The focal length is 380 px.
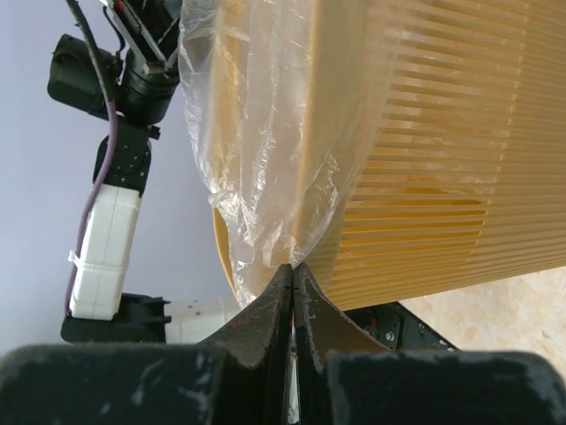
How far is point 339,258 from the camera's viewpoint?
0.165m

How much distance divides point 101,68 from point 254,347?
1.396 ft

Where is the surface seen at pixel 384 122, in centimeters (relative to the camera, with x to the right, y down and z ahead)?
(4.1, -3.6, 15.1)

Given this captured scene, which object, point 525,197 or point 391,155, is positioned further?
point 525,197

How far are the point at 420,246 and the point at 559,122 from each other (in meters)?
0.098

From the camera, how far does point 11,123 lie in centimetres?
70.7

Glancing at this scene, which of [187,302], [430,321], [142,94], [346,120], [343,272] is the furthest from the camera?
[187,302]

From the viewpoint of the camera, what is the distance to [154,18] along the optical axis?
366 millimetres

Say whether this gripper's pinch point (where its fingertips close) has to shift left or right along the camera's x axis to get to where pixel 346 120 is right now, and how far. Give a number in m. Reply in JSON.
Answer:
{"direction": "right", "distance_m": 0.019}

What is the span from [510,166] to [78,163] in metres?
0.769

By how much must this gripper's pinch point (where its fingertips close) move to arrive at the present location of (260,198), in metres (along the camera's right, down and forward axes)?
(-0.013, -0.027, 0.007)

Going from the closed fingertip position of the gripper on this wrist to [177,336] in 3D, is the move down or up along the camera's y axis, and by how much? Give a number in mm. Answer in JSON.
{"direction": "down", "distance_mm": 150}

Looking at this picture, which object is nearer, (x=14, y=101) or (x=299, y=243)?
(x=299, y=243)

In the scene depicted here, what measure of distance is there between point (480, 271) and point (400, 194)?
78mm

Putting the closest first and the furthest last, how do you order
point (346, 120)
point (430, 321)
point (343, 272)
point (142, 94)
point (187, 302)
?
1. point (346, 120)
2. point (343, 272)
3. point (142, 94)
4. point (430, 321)
5. point (187, 302)

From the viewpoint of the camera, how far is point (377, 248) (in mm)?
171

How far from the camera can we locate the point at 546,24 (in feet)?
0.550

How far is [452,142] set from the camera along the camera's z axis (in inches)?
6.58

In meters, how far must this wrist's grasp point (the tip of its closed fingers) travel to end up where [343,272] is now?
0.031

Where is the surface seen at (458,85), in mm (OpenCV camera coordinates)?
(76, -55, 161)

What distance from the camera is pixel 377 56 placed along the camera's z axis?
0.142 metres

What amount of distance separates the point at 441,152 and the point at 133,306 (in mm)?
490

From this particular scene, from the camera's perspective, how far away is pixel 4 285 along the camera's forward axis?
2.533 ft

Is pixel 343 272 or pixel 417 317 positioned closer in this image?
pixel 343 272

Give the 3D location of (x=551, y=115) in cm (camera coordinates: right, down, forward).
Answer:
(13.4, -4.8, 18.2)

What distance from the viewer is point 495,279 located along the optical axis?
21.5cm
